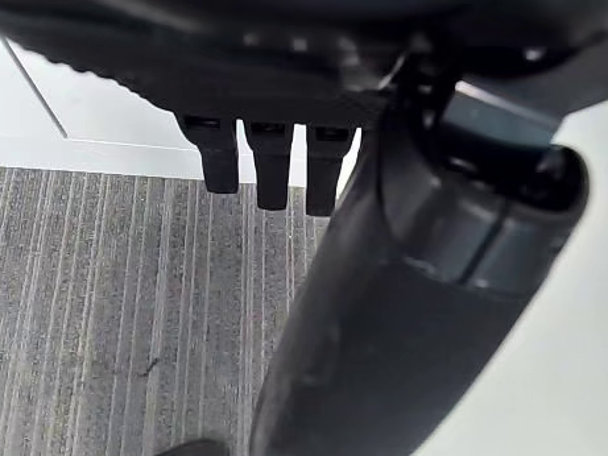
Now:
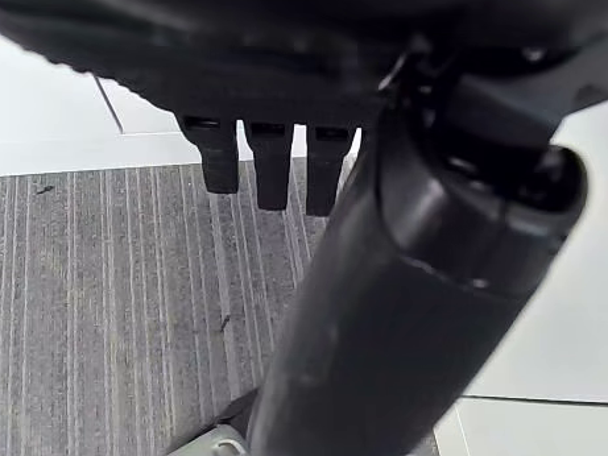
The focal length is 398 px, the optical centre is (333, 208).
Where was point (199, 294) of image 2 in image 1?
[129, 328]
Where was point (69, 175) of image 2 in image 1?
[7, 172]
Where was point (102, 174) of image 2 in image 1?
[45, 175]
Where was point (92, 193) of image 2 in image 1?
[30, 195]
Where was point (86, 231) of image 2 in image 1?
[14, 238]
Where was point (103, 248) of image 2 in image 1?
[29, 260]
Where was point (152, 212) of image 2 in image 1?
[93, 226]
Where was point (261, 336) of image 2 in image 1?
[191, 387]
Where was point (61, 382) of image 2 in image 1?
out of view
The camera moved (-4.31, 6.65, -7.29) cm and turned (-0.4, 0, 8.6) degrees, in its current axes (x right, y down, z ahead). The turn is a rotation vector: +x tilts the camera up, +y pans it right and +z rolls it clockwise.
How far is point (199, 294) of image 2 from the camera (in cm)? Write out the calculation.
In image 1: (129, 328)
Lens distortion: small
With the camera's turn undone = (129, 328) rotated by (0.4, 0, -8.6) degrees = (149, 354)
Shift in y = 354 − 294 = 60 px
Pixels from centre = 354 − 208 = 146 px
Depth = (focal length × move down − pixels from centre × move ahead) / shift = (398 × 6.65 − 146 × (-7.29)) / 60 = (2646.7 − (-1064.34)) / 60 = 3711.04 / 60 = 61.9 cm
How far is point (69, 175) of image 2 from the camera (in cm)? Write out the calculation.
In image 1: (7, 172)
Lens distortion: small
With the camera's turn undone = (7, 172) rotated by (0.4, 0, -8.6) degrees = (5, 218)
Shift in x = 5 − 69 = -64 px
Pixels from centre = 5 − 333 = -328 px
Depth = (focal length × move right − pixels from centre × move ahead) / shift = (398 × (-4.31) − (-328) × (-7.29)) / (-64) = (-1715.38 − 2391.12) / (-64) = -4106.5 / (-64) = 64.2 cm
